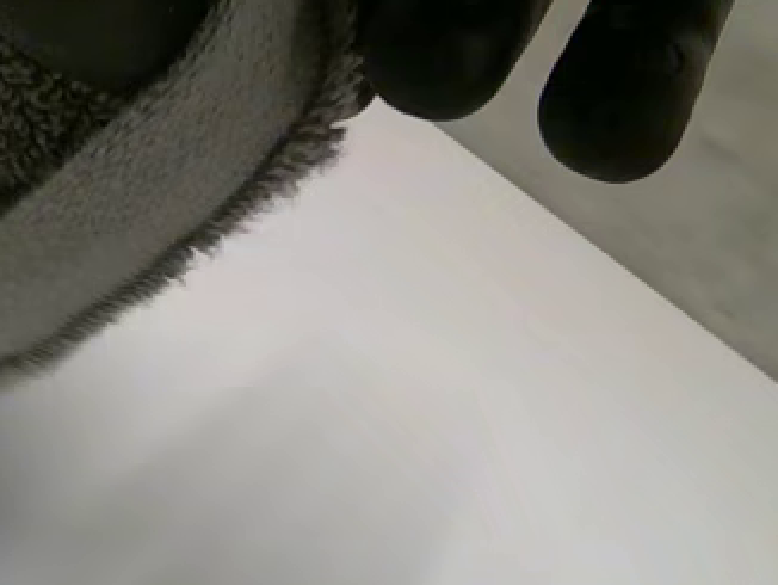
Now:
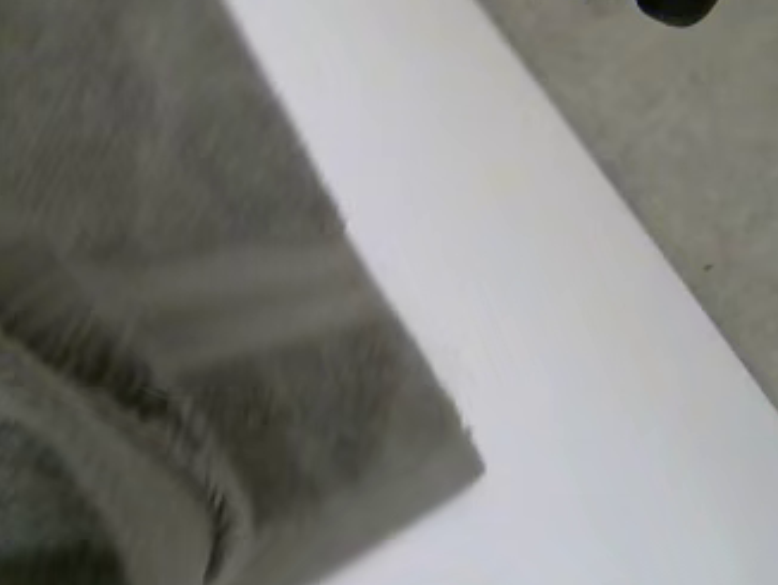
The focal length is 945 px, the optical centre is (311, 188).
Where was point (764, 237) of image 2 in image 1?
[654, 189]
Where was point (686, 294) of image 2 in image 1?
[604, 260]
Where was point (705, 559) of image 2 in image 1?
[691, 505]
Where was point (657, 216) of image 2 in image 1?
[558, 198]
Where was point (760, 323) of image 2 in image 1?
[674, 264]
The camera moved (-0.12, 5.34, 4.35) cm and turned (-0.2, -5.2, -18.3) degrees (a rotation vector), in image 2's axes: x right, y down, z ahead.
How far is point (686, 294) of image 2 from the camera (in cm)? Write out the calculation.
In image 1: (604, 260)
Lens distortion: small
Without the rotation = (604, 260) rotated by (0.2, 5.2, 18.3) degrees = (661, 364)
Shift in y = 364 - 294 = 70 px
Pixels from centre = 364 - 188 = 176 px
Depth = (focal length · move down - pixels from centre · move ahead) / shift = (945 · 5.34 - 176 · 4.35) / 70 = (5046.3 - 765.6) / 70 = 4280.7 / 70 = 61.2 cm
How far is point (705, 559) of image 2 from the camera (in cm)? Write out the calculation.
In image 1: (691, 505)
Lens distortion: small
Without the rotation = (691, 505) rotated by (0.2, 5.2, 18.3) degrees = (668, 634)
Shift in y = 634 - 559 = 75 px
Pixels from centre = 634 - 188 = 446 px
Depth = (focal length · move down - pixels from centre · move ahead) / shift = (945 · 5.34 - 446 · 4.35) / 75 = (5046.3 - 1940.1) / 75 = 3106.2 / 75 = 41.4 cm
